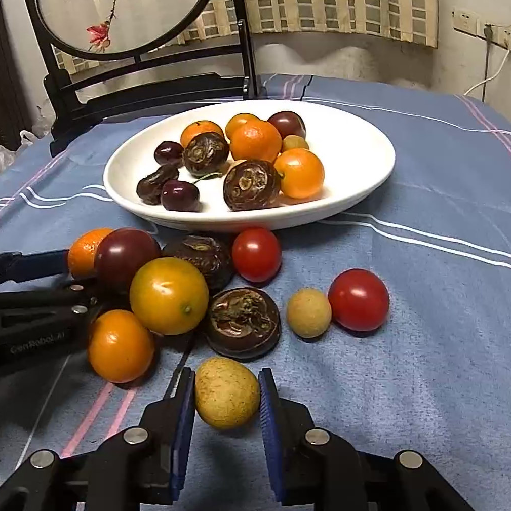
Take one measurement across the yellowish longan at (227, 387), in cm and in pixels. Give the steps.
Real size ≈ 2.8 cm
Edge pixels: (227, 358), (227, 430)
Size in the image = 430 - 358 = 72 px
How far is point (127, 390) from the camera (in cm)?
14.8
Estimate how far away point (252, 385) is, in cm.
11.4
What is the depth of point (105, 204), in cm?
27.3
